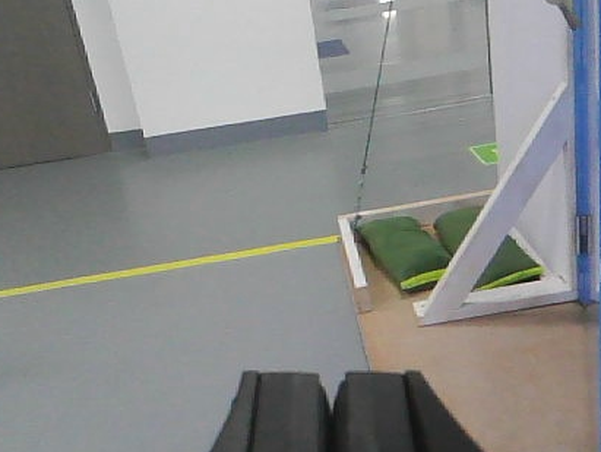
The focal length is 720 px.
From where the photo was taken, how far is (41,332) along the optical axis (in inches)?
88.61

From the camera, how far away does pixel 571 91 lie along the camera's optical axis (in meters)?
1.660

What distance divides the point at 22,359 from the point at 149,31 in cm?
210.3

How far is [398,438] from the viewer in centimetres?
9.7

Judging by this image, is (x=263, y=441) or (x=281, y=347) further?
(x=281, y=347)

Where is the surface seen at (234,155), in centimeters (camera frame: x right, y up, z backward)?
(-33.6, 35.7, -370.3)

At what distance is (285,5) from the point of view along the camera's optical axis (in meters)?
3.667

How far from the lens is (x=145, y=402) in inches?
71.16

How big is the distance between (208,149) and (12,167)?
1204 mm

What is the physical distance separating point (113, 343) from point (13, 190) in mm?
1974

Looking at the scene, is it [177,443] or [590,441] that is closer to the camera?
[590,441]

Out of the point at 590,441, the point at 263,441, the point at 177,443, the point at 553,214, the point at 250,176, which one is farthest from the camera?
the point at 250,176

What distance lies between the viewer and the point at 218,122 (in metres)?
3.884

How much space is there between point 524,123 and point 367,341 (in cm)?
75.3

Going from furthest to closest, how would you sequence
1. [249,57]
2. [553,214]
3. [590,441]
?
1. [249,57]
2. [553,214]
3. [590,441]

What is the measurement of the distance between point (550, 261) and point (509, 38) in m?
0.632

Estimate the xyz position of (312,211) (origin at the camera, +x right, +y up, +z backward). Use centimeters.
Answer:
(4.4, 5.6, -281.3)

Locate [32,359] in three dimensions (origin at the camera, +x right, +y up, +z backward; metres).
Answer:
(-0.766, -0.383, -2.115)

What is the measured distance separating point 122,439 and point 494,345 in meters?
0.905

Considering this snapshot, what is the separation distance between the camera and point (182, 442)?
5.370 ft

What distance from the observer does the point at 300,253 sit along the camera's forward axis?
2.474 m

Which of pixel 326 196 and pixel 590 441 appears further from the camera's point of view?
pixel 326 196

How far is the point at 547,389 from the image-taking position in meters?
1.555
